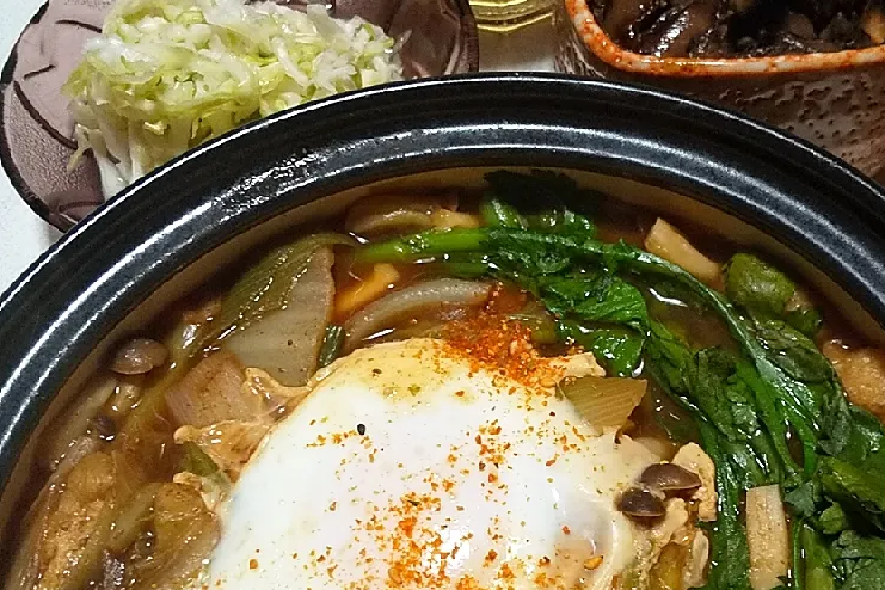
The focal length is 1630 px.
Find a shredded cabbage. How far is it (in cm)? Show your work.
Position in the image: (208, 71)
Endpoints: (71, 104), (382, 30)
Span in the image = √((382 - 71)² + (104 - 30)²) = 320 px
Physical span ≈ 7.1 cm
Distance from the camera = focal length · physical span / span in the image = 1630 · 7.1 / 320 = 36.2 cm
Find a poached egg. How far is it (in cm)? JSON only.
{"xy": [399, 564], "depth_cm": 29.3}
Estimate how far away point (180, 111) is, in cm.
35.4
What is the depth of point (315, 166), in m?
0.307
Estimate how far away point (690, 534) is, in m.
0.295
